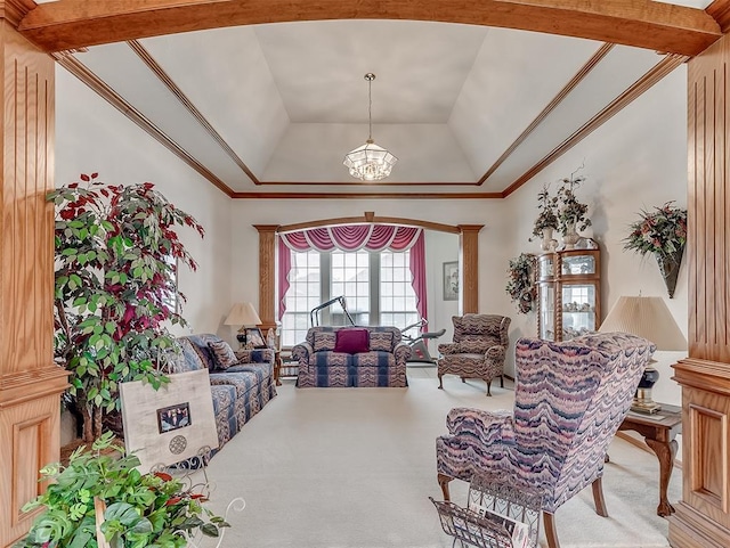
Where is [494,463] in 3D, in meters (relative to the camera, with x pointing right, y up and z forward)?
(0.68, -1.00, 2.27)

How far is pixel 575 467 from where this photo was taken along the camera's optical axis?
211 cm

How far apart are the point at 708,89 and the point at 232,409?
13.3 ft

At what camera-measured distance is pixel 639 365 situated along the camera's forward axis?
2.14 meters

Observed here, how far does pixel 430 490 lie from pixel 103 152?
11.7 ft

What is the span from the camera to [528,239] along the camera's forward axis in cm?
600

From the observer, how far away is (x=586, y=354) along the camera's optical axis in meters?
1.90

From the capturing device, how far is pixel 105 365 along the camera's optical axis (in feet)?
7.46

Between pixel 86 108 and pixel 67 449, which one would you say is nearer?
pixel 67 449

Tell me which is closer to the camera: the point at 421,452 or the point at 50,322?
the point at 50,322

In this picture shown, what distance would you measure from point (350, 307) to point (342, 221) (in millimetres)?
2446

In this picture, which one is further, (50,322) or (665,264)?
(665,264)

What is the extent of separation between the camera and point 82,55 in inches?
114

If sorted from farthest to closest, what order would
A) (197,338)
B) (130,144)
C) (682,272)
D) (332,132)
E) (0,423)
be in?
(332,132) → (197,338) → (130,144) → (682,272) → (0,423)

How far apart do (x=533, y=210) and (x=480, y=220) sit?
1.23m

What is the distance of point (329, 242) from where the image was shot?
28.2 feet

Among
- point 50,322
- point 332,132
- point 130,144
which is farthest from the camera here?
point 332,132

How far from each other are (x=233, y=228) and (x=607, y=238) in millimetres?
5385

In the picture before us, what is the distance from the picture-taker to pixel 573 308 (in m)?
4.38

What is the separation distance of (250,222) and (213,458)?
14.3 ft

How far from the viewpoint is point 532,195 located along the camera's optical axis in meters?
6.02

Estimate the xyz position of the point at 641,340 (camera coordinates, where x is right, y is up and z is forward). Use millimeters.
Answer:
(1377, -329, 2133)

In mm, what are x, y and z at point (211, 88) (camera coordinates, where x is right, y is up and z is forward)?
(-1411, 1710, 3941)
